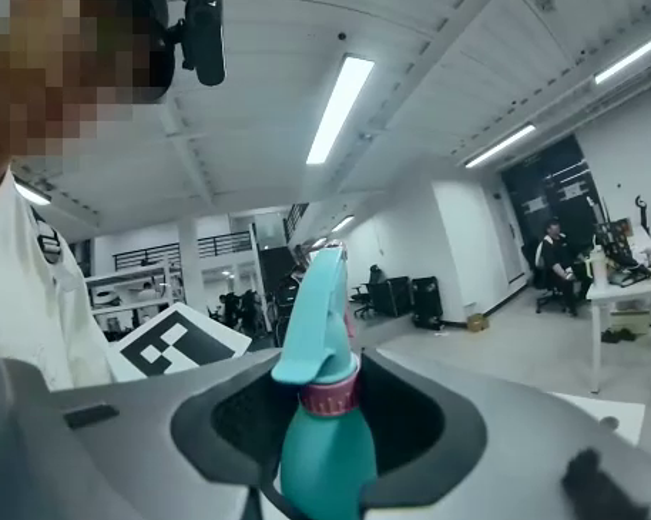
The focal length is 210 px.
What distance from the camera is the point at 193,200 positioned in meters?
3.247

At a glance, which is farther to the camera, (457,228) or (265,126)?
(457,228)

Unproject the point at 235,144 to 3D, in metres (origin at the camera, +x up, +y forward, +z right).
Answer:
(1.368, 2.258, -1.081)

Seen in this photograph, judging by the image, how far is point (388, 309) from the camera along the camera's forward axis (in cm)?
476.5

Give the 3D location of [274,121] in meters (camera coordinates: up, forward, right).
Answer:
(1.502, 2.051, -0.567)

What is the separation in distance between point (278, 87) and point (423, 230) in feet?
11.453

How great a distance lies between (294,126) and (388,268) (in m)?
4.013

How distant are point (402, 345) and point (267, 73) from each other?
4107mm

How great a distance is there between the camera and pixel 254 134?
7.131ft

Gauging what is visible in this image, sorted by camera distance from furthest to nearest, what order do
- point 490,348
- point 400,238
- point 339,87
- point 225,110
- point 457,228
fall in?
point 400,238 → point 457,228 → point 490,348 → point 225,110 → point 339,87

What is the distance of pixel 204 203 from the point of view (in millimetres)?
3303

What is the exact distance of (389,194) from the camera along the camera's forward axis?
4687mm

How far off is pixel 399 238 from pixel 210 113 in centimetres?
421.2

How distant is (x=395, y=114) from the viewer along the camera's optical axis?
2068 mm

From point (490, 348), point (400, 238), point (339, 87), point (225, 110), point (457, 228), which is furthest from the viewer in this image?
point (400, 238)

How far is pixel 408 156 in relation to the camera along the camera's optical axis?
11.426ft

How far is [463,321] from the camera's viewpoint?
11.027 ft

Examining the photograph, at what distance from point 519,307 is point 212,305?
8.240m

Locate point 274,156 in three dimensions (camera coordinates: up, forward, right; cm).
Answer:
(141.6, 270.3, -70.7)

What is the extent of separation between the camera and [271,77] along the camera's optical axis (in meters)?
1.474

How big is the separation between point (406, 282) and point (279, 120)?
4025mm

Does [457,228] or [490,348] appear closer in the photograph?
[490,348]

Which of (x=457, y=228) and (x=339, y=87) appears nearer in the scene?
(x=339, y=87)
